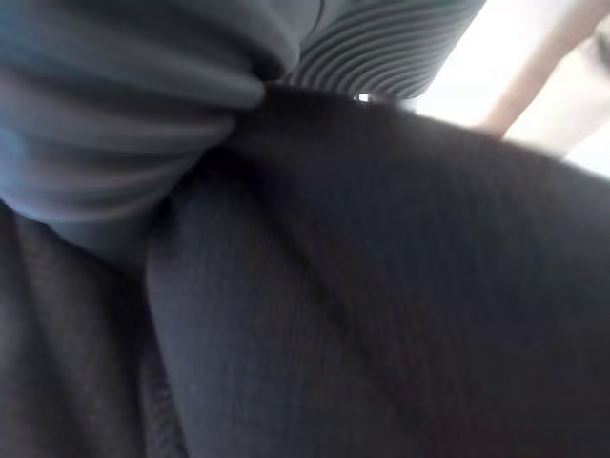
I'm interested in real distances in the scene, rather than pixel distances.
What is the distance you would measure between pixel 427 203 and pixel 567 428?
4.6cm

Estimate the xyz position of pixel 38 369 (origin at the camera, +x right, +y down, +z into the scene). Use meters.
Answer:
(-0.054, 0.027, 0.064)

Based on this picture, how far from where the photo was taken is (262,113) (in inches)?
3.13

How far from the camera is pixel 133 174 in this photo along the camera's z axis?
0.061 m

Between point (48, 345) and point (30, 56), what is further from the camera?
point (48, 345)

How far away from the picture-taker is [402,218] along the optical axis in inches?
2.64

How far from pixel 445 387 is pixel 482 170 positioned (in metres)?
0.046

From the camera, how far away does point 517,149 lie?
6.8 centimetres

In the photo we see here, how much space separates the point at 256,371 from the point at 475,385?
0.039 meters

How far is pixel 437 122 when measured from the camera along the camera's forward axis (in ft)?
0.240

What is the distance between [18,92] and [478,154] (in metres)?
0.086

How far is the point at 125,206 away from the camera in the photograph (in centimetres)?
6.7

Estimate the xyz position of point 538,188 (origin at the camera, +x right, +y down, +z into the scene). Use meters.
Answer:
(0.052, -0.012, 0.063)

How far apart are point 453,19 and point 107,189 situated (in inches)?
6.49

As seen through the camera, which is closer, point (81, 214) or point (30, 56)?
point (30, 56)

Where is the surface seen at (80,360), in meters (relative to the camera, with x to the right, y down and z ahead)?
(-0.046, 0.026, 0.066)

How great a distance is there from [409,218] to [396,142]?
0.019 meters

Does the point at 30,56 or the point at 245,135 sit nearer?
the point at 30,56

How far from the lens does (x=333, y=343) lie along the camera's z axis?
0.052 metres

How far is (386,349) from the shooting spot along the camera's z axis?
0.061 meters

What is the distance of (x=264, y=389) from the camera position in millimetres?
50
